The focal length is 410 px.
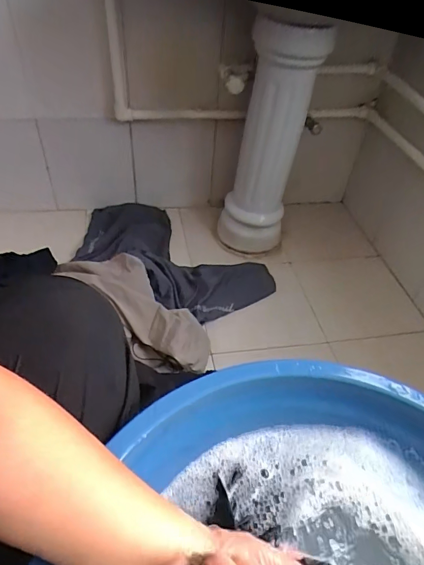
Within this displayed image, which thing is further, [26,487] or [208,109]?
[208,109]

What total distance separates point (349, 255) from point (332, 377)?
83.2 centimetres

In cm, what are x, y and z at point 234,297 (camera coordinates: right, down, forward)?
(6.0, 4.1, 106.9)

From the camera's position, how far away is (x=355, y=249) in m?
1.215

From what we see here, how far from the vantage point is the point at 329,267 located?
46.99 inches

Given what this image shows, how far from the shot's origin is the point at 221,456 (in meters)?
0.450

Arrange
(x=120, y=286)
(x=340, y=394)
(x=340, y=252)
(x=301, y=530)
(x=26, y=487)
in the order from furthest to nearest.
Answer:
(x=340, y=252) > (x=120, y=286) > (x=340, y=394) > (x=301, y=530) > (x=26, y=487)

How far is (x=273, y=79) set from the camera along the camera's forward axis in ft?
2.799

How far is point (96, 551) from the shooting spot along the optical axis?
10.81 inches

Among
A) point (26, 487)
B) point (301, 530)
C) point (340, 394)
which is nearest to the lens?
point (26, 487)

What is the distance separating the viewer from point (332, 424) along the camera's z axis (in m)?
0.472

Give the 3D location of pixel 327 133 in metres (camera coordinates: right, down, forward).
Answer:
(0.320, -0.412, 1.123)

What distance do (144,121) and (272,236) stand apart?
0.488 m

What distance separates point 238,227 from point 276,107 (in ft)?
1.235

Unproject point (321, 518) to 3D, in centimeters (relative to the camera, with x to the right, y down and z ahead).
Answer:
(10.9, 23.6, 40.7)

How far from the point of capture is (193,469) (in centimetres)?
43.9

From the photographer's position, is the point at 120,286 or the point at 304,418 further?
the point at 120,286

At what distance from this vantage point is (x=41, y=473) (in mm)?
271

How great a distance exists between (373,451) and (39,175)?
1185 mm

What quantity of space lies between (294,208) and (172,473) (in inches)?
35.77

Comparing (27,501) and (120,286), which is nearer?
(27,501)

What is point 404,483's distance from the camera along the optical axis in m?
0.440

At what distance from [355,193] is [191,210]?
528mm
